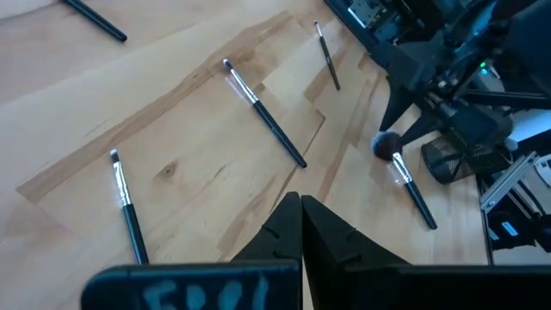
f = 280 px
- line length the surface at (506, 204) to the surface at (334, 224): 28.7 in
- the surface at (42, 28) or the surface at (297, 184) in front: The surface at (42, 28)
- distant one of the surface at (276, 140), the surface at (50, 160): The surface at (276, 140)
